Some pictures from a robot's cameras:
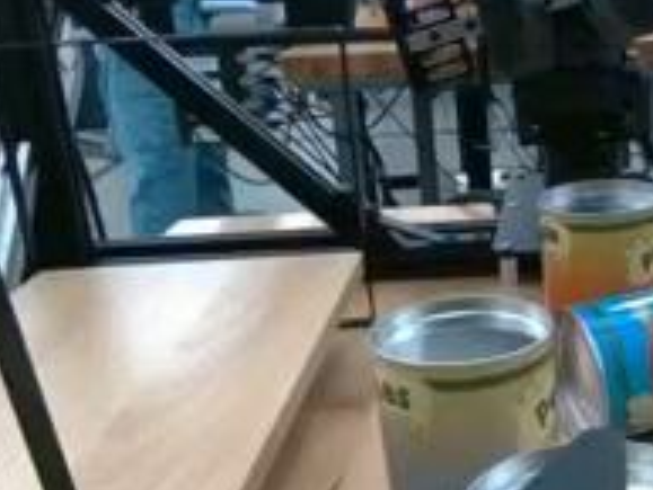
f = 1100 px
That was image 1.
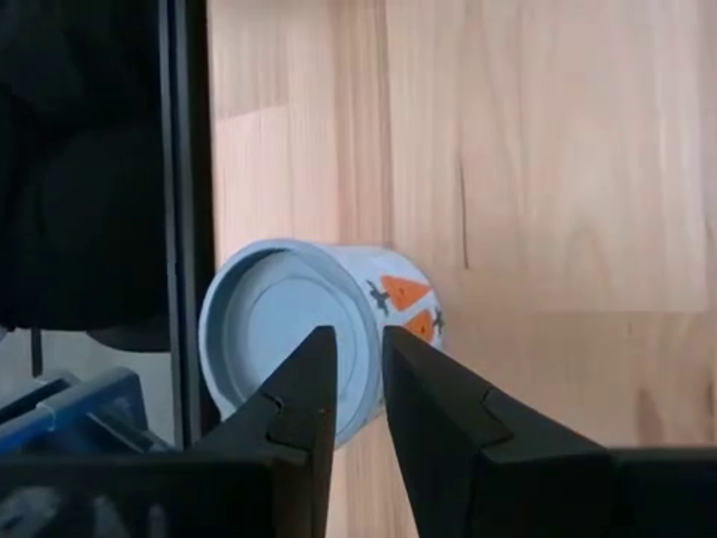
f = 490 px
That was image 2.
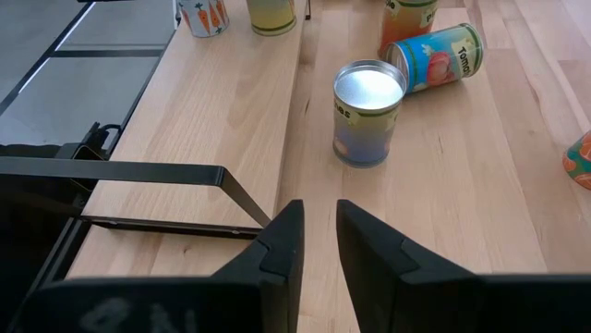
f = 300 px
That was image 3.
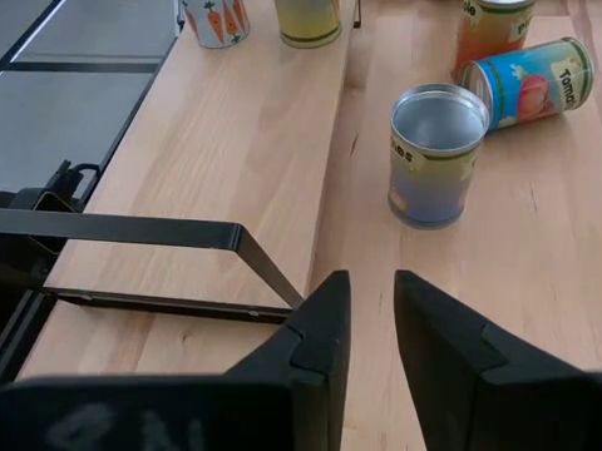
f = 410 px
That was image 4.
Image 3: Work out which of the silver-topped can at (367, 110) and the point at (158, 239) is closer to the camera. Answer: silver-topped can at (367, 110)
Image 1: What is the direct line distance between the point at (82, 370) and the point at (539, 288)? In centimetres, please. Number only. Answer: 30
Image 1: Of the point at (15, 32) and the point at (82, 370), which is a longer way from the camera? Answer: point at (15, 32)
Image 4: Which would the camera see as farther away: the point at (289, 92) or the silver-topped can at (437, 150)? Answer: point at (289, 92)
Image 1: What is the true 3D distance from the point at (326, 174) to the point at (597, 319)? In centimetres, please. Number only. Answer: 34
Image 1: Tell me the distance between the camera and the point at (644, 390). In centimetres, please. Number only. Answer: 47
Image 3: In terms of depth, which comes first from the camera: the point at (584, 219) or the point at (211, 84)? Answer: point at (584, 219)
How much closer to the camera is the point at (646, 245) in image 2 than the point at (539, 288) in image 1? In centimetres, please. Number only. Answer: 58
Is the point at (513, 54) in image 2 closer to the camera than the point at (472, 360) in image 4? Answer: Nope
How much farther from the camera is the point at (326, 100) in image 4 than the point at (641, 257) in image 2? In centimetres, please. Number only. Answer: 23
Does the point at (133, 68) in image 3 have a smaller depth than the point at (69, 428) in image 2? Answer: Nope
